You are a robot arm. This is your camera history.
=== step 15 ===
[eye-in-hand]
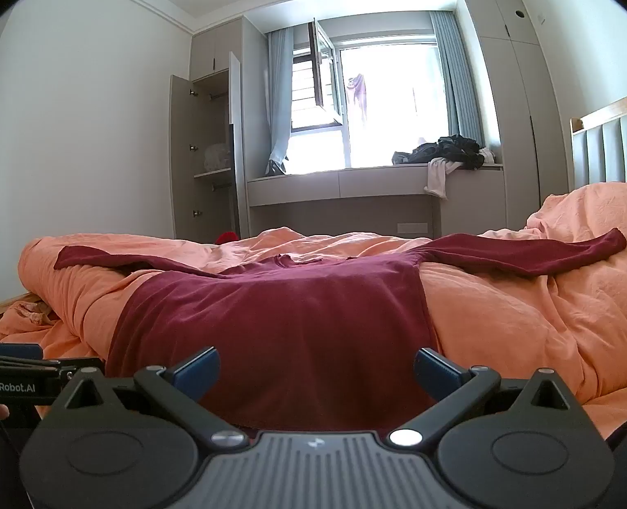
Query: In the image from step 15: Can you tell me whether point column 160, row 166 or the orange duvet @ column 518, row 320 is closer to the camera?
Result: the orange duvet @ column 518, row 320
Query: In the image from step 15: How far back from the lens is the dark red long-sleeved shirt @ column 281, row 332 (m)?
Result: 0.24 metres
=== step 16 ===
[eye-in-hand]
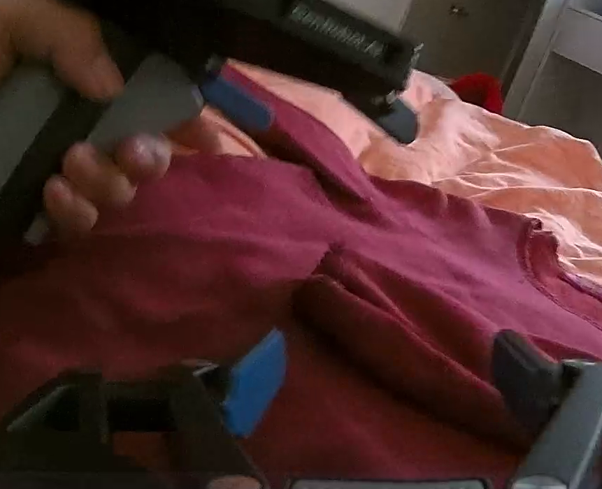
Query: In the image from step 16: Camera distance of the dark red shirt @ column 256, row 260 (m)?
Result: 0.23 metres
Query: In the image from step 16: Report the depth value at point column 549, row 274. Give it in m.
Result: 0.35 metres
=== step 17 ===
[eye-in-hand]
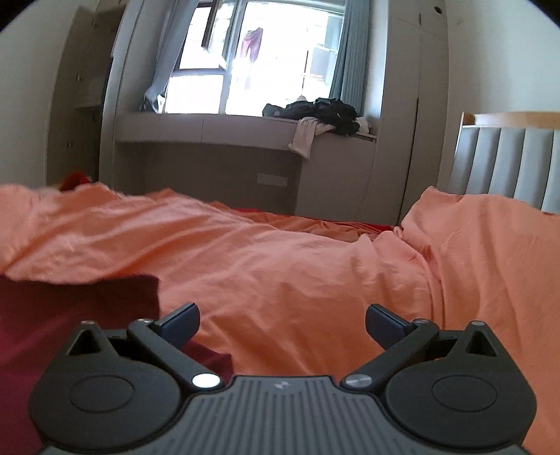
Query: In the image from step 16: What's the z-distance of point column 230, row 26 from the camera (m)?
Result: 0.17 metres
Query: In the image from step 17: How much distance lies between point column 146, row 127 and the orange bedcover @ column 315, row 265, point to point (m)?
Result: 1.72 metres
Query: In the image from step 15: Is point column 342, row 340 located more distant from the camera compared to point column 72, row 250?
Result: no
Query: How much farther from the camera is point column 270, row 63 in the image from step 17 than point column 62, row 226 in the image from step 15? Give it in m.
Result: 0.84 metres
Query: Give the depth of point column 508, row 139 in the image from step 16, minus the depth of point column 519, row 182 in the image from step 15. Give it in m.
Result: -1.02 metres
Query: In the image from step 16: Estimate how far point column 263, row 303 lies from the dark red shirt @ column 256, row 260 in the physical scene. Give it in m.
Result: 0.03 metres
